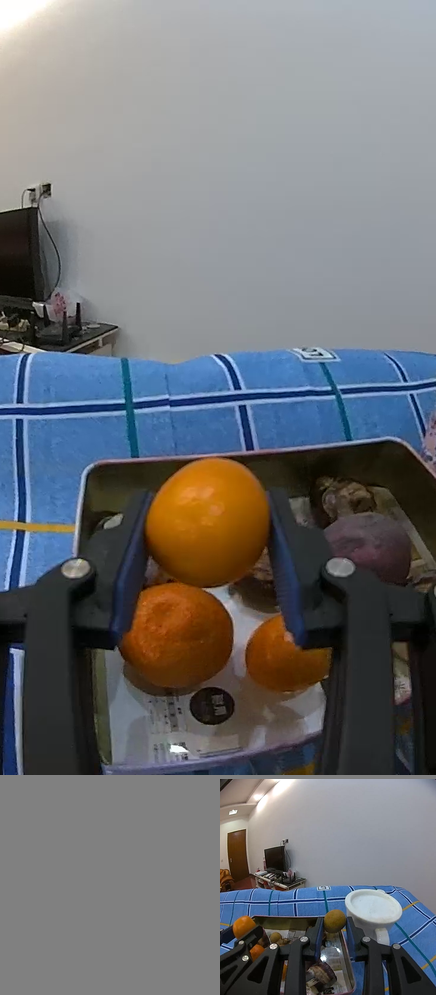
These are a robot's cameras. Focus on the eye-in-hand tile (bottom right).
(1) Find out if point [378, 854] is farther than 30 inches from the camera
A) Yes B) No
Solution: A
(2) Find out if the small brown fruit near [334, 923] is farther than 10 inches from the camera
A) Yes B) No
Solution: B
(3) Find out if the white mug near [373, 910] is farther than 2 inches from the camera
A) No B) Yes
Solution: B
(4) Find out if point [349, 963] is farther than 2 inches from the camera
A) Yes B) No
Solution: A
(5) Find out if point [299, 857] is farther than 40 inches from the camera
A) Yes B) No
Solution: A
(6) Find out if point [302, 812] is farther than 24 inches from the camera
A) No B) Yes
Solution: B
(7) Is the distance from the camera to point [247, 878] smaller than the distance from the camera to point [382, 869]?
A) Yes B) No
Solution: B
